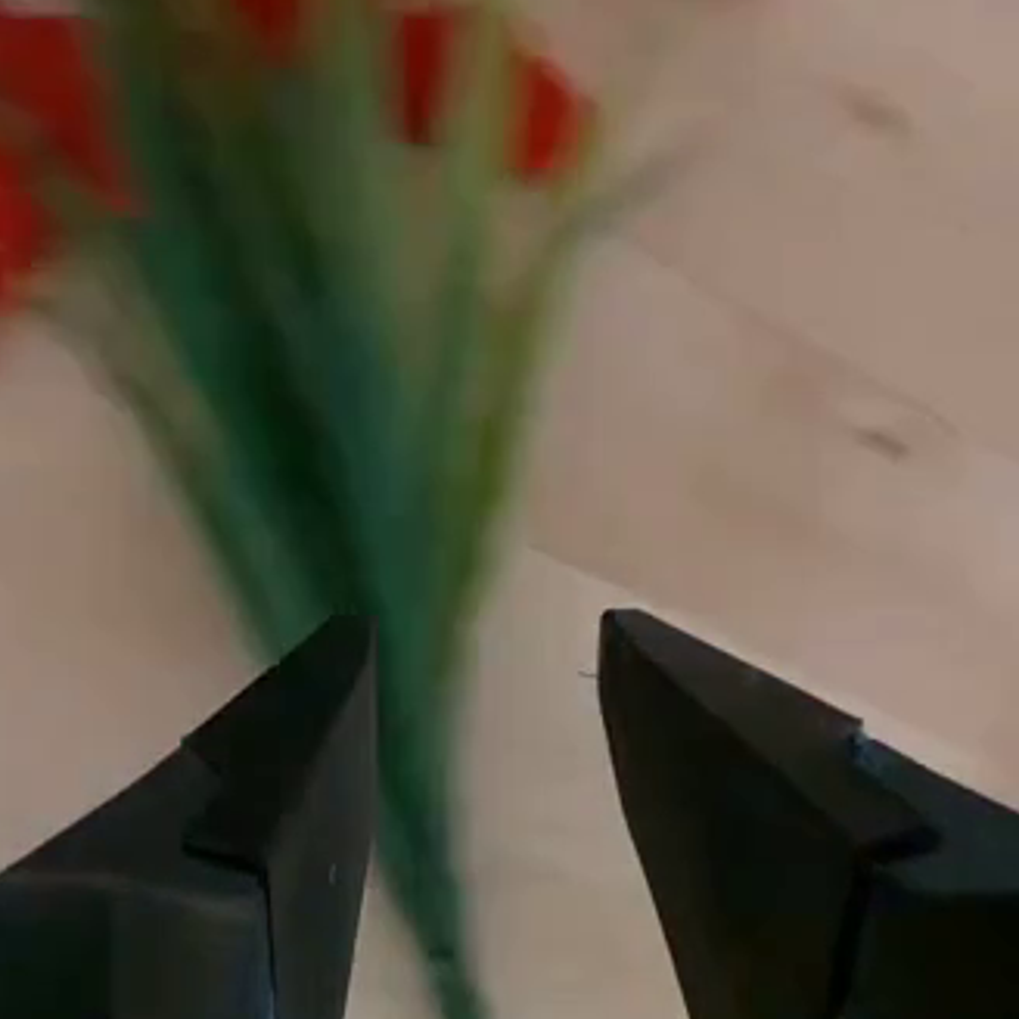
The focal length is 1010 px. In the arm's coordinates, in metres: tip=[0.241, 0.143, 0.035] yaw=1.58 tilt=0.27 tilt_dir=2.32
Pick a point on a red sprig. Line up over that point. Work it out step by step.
Red sprig: pixel (290, 262)
Where the gripper would land: (387, 558)
Offset right in the image ≈ -0.015 m
Offset up in the image ≈ 0.045 m
Image right, in the arm's axes = (cos(yaw), sin(yaw)) = (cos(1.58), sin(1.58)) = (-0.009, 1.000)
Image up, in the arm's axes = (-sin(yaw), cos(yaw)) = (-1.000, -0.009)
Move = offset right × image right + offset up × image up = -0.015 × (-0.009, 1.000) + 0.045 × (-1.000, -0.009) = (-0.045, -0.015) m
New position = tip + move = (0.241, 0.143) + (-0.045, -0.015) = (0.196, 0.128) m
Length of the move = √((-0.045)² + (-0.015)²) = 0.047 m
Lined up before the move (within 0.02 m)? 0.047 ≥ 0.02, so no
